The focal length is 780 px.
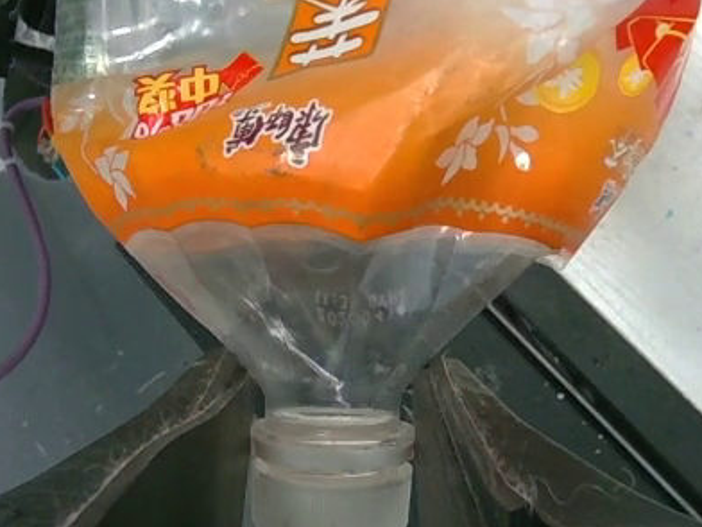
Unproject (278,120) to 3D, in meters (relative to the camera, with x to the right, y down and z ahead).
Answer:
(-0.011, -0.021, 0.114)

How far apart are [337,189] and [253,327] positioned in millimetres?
26

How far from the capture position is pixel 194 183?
11.8cm

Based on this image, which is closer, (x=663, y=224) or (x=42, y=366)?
(x=663, y=224)

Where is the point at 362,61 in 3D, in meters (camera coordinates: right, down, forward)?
(0.002, -0.029, 0.113)

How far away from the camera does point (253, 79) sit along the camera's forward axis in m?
0.120

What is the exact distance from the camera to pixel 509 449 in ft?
0.304

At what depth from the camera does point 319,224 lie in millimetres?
112

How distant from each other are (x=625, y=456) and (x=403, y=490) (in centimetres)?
26.0

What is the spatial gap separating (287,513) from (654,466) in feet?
0.897

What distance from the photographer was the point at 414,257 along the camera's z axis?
114 mm

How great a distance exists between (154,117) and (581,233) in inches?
2.83

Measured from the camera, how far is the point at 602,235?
1.133ft

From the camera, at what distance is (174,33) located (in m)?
0.131

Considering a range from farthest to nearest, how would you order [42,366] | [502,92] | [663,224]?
[42,366]
[663,224]
[502,92]

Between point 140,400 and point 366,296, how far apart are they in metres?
0.379

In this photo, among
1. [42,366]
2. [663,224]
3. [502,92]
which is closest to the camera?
[502,92]

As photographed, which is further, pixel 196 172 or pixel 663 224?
pixel 663 224

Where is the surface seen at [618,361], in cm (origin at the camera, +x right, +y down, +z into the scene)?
(11.9, 4.3, 34.6)

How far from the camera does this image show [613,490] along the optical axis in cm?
8.1

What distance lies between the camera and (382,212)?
11.0 centimetres

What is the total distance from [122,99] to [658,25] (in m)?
0.086

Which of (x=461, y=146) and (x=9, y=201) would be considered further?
(x=9, y=201)
